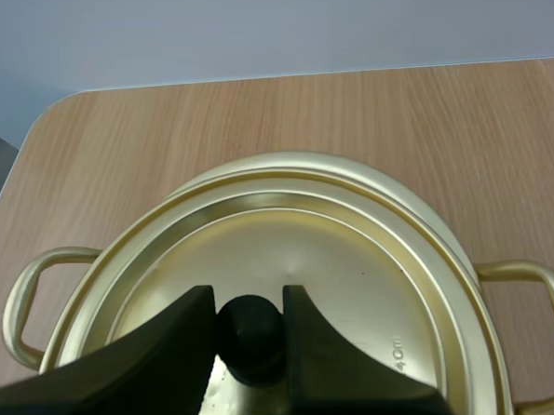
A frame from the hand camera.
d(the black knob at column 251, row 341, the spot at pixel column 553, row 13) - 28 centimeters
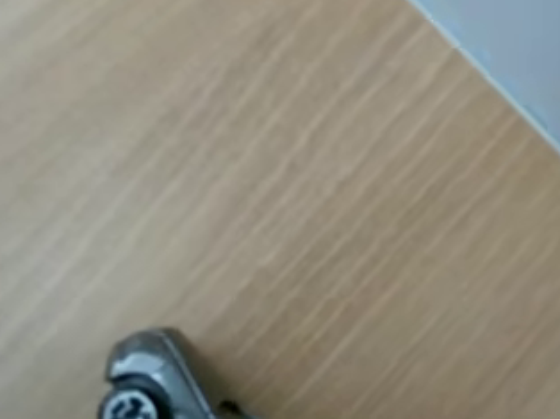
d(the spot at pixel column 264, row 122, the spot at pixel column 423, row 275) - 4 centimeters
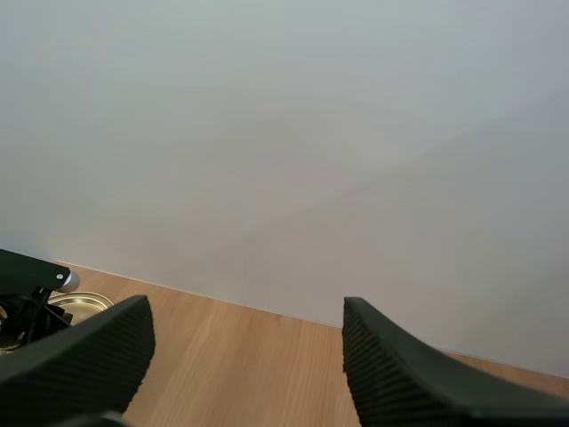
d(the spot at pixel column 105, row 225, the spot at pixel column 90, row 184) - 9 centimeters
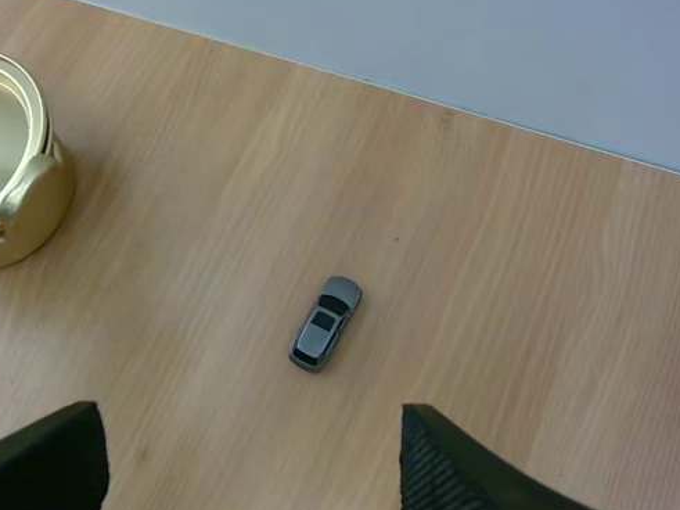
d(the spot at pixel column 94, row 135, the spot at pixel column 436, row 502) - 45 centimeters
